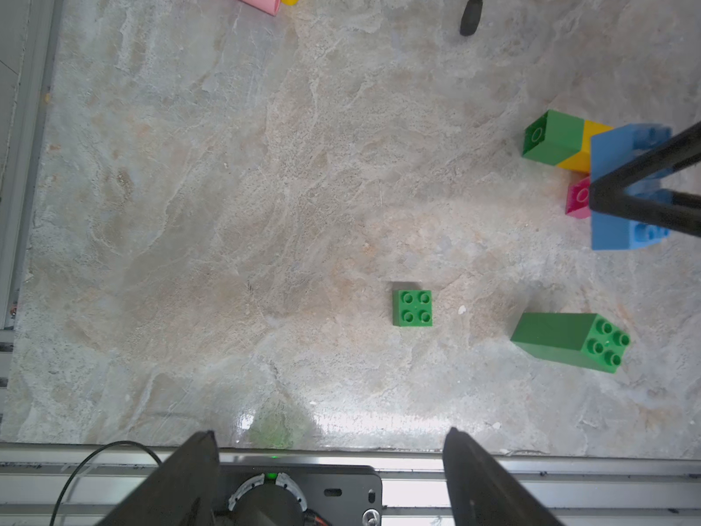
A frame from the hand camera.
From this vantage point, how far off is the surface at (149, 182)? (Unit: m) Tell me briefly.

Close to 0.263 meters.

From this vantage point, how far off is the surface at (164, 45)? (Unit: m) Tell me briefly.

Close to 0.282 meters.

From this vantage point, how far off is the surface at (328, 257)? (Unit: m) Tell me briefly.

Close to 0.281 meters.

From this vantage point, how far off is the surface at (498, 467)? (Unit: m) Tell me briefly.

Close to 0.074 meters.

